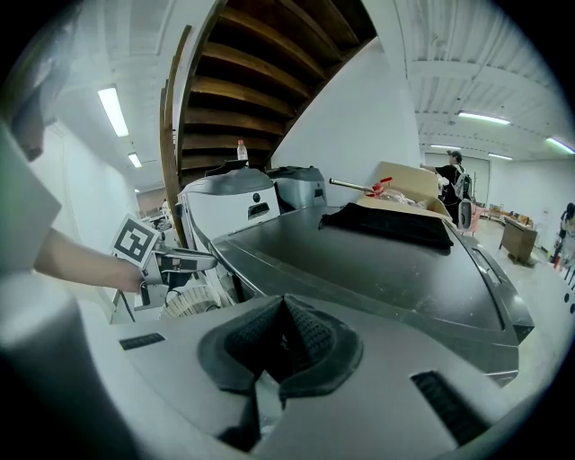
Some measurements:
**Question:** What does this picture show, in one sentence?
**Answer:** A wide-angle view from a gripper camera shows a dark table with a black cloth and an open box on it, in a bright white room with a wooden staircase overhead and a person in the background.

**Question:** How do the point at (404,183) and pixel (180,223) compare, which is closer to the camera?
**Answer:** The point at (404,183).

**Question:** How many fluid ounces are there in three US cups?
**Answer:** Three US cups hold 24 US fluid ounces.

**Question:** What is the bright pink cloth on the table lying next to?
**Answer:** The cloth is black, not pink; it's beside an open box.

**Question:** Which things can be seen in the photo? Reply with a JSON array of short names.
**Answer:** ["gripper", "dark table", "black cloth", "open box", "bottle", "wooden staircase", "square black-and-white marker", "person", "ceiling lights"]

